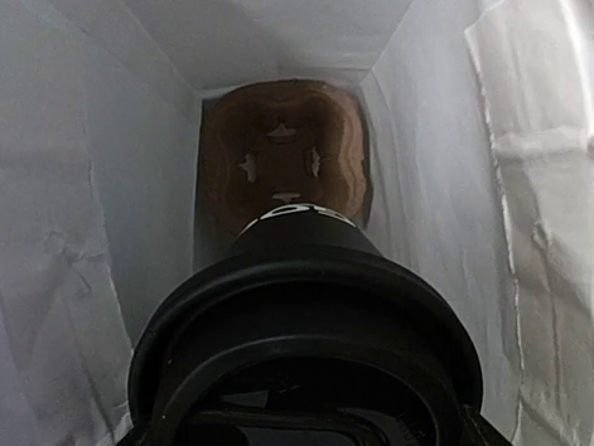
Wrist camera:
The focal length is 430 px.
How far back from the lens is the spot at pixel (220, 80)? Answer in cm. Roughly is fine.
approximately 31 cm
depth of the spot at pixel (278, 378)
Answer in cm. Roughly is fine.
approximately 8 cm
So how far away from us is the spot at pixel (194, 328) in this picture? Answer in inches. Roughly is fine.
approximately 3 in
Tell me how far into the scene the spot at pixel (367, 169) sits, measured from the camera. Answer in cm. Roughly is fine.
approximately 34 cm
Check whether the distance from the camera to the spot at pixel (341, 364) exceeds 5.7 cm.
yes
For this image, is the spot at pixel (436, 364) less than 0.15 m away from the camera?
yes
